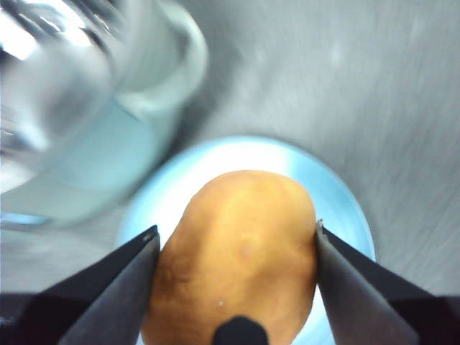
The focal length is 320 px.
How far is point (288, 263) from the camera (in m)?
0.106
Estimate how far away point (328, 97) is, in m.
0.306
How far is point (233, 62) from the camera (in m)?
0.316
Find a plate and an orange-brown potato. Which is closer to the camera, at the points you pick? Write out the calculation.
Plate: pixel (160, 203), depth ~ 27.4 cm
Orange-brown potato: pixel (238, 256), depth ~ 10.1 cm
Depths: 10.1 < 27.4
Closer to the camera: orange-brown potato
